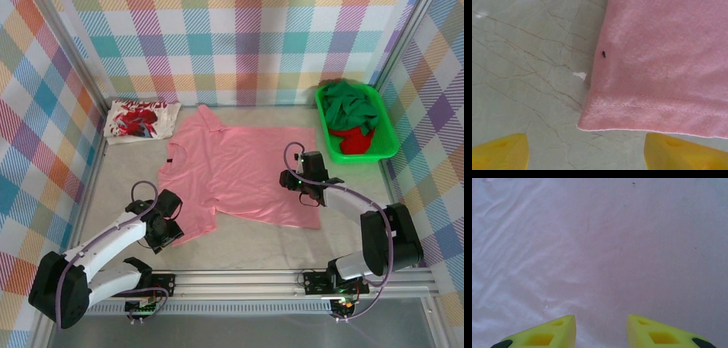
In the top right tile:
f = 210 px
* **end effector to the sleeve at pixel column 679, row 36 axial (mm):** 27
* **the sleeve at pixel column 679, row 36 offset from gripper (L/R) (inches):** 1.7 right
